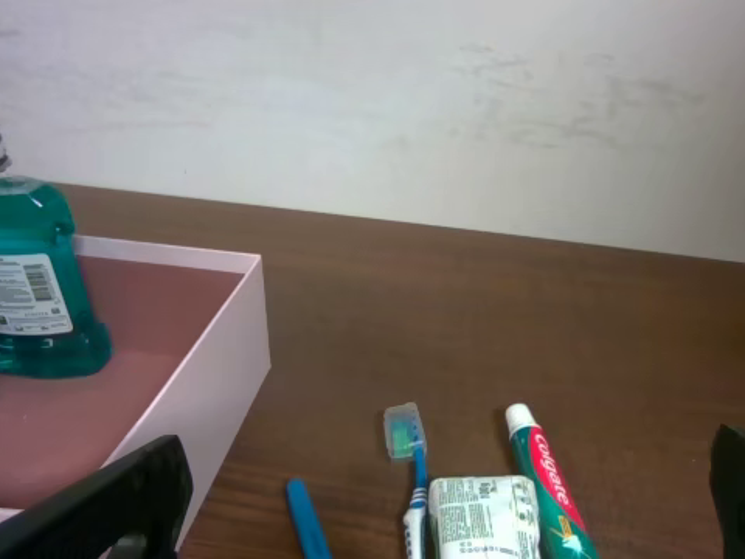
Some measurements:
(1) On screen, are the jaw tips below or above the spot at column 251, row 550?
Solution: above
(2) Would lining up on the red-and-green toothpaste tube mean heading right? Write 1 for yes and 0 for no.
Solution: 1
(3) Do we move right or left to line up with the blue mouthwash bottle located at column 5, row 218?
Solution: left
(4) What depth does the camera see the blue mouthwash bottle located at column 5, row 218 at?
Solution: about 27.5 centimetres
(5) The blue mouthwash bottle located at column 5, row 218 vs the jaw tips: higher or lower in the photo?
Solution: higher
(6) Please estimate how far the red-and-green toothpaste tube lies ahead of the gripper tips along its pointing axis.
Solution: about 15.2 centimetres
